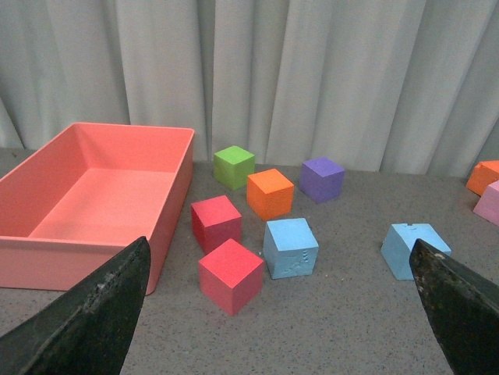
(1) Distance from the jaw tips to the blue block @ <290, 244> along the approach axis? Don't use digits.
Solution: Twenty-five centimetres.
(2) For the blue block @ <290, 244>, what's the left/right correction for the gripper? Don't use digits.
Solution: Five centimetres to the right.
